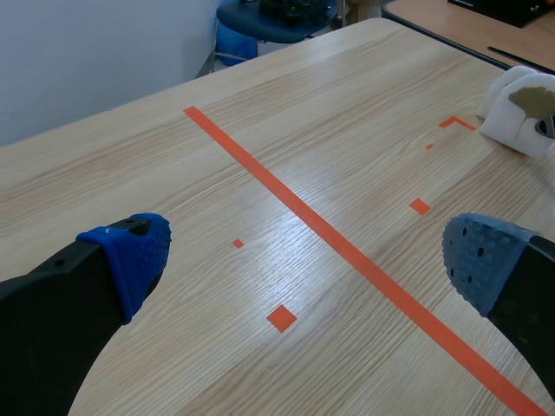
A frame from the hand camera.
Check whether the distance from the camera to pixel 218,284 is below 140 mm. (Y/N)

N

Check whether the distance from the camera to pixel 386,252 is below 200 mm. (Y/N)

N

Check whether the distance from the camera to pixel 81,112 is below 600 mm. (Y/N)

N

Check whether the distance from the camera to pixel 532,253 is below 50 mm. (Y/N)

N

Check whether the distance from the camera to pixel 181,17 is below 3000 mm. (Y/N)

Y

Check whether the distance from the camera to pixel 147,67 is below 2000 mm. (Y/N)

Y

